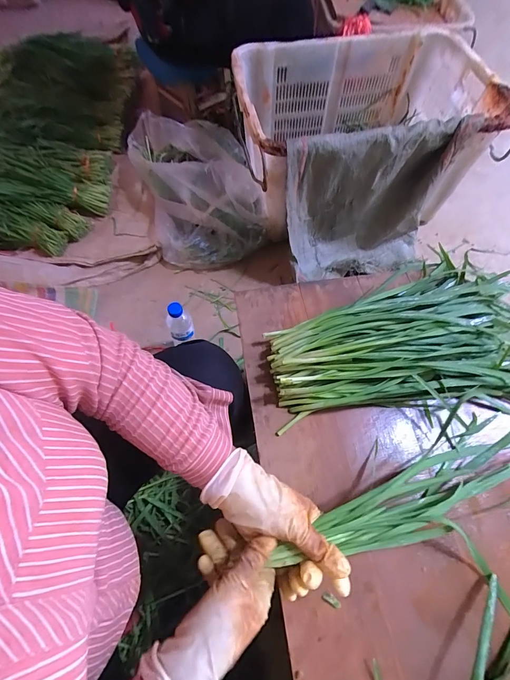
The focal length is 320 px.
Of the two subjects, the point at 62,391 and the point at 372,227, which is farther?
the point at 372,227

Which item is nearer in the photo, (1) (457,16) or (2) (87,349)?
(2) (87,349)

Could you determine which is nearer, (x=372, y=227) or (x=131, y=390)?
(x=131, y=390)

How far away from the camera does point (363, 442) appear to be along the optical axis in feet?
1.517

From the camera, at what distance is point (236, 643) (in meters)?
0.272

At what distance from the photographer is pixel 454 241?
1.130 m

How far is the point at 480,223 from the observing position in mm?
1142

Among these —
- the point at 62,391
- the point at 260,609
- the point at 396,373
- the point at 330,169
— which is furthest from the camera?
the point at 330,169

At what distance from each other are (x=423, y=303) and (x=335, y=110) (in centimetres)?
96.7

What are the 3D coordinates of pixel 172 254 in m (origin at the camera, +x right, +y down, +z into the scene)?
(-0.264, -0.274, 1.030)

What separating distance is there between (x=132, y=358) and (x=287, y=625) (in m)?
0.353

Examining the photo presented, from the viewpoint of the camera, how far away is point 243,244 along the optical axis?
3.212 ft

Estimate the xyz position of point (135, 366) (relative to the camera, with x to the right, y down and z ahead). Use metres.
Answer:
(-0.118, 0.026, 0.317)

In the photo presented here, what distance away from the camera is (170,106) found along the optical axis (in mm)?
1299

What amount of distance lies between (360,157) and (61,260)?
0.915 metres

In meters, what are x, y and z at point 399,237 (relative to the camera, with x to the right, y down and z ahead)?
(0.478, -0.340, 1.067)

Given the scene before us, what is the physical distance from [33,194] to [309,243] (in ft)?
2.894

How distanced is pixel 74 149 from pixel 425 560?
148.3 centimetres

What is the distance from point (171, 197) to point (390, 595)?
3.656 ft

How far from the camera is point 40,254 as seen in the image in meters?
1.034

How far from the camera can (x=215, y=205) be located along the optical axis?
0.970 meters

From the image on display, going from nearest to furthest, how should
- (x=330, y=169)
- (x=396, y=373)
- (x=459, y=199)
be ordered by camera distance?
1. (x=396, y=373)
2. (x=330, y=169)
3. (x=459, y=199)

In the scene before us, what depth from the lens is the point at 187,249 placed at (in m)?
0.997
